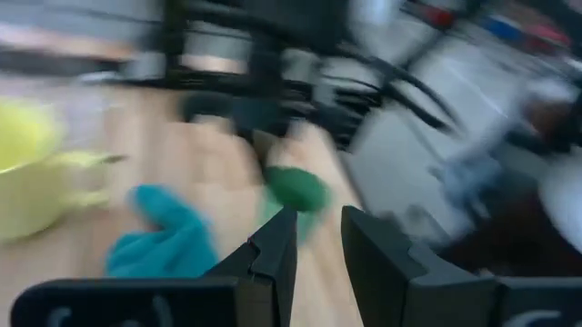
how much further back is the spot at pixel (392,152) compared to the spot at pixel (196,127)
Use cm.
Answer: The gap is 170.5 centimetres.
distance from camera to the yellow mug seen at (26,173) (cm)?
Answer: That's 20.6 centimetres.
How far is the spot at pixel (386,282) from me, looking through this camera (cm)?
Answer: 6.8 centimetres.
